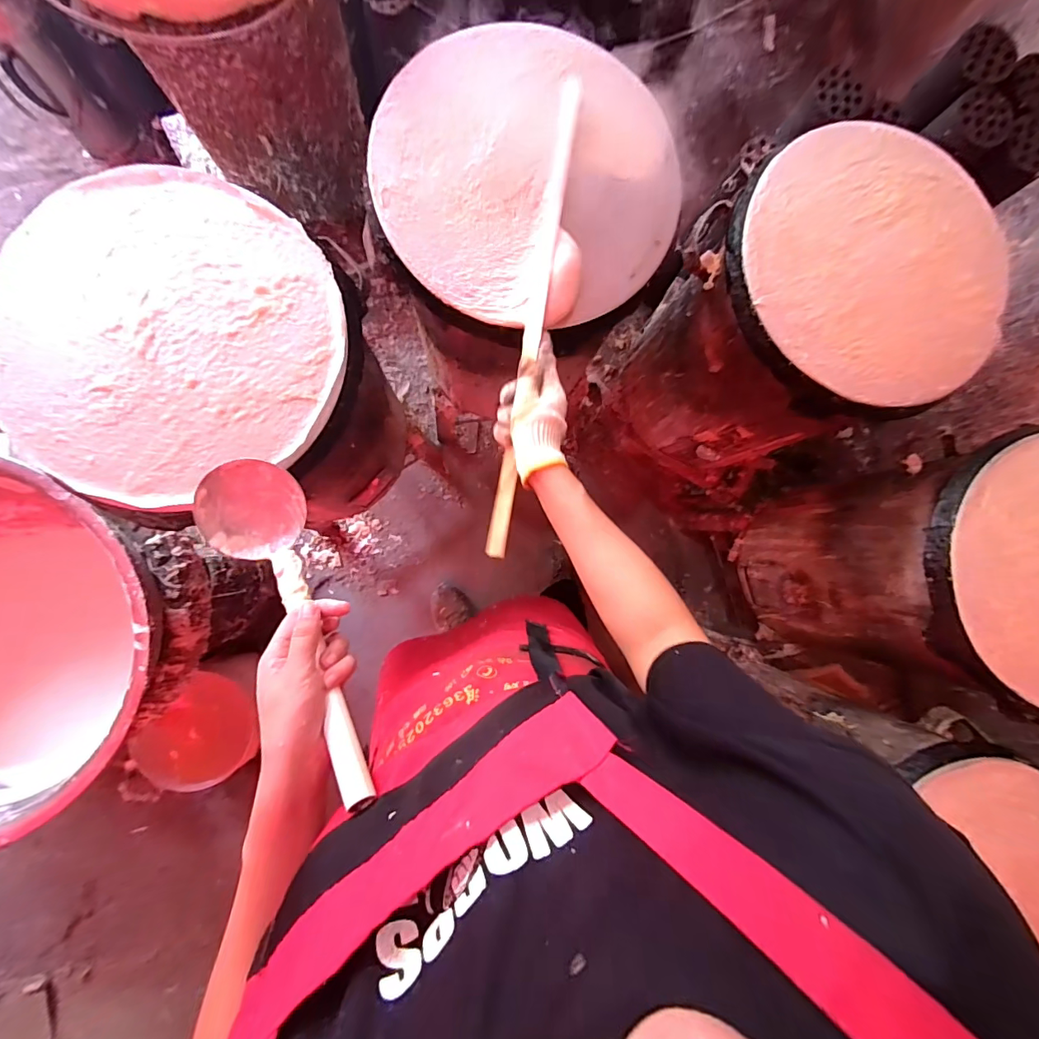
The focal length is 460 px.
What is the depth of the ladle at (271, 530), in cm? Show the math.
Opposite edges: (206, 474), (375, 796)
Actual size ≈ 30.4 cm
Size in pixels = √((375 − 206)² + (796 − 474)²) = 364 px
Distance from the camera = focal length × actual size ÷ size in pixels = 460 × 30.4 ÷ 364 = 38.4 cm
